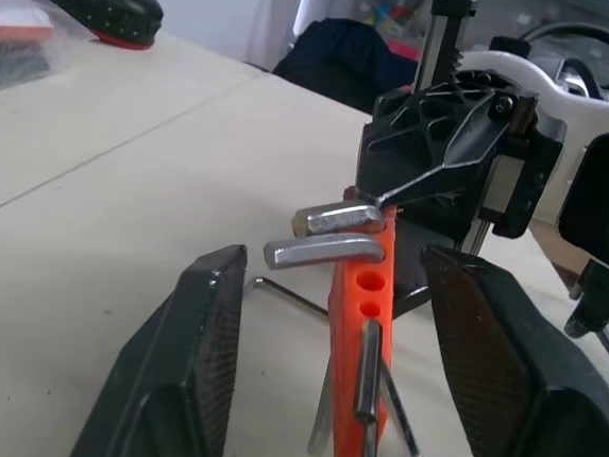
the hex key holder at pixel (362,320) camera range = 0.08 m
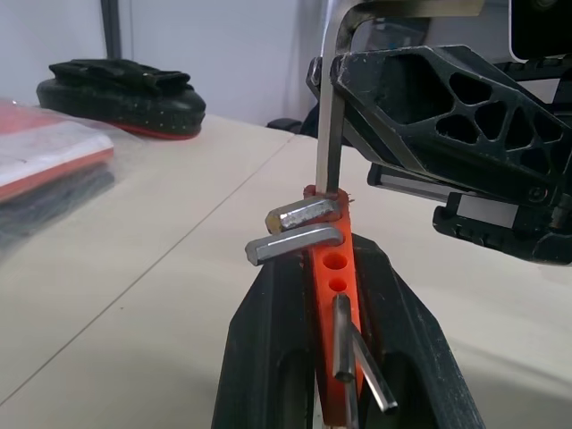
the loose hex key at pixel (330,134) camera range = 0.08 m
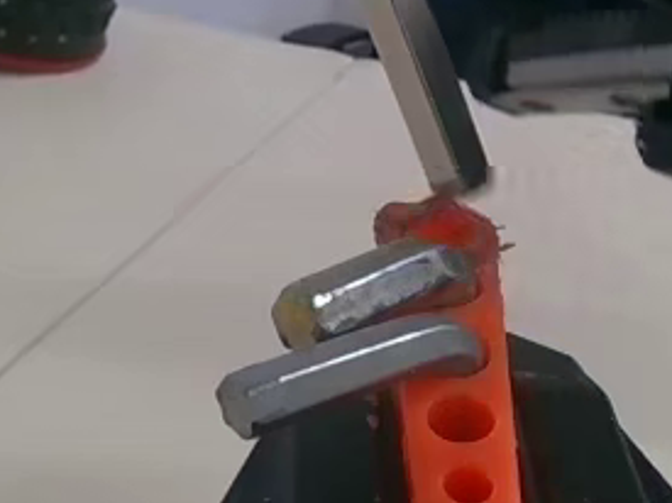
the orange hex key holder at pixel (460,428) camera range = 0.07 m
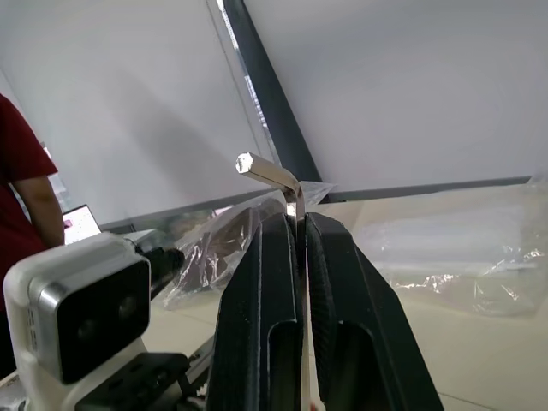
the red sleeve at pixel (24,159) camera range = 0.88 m
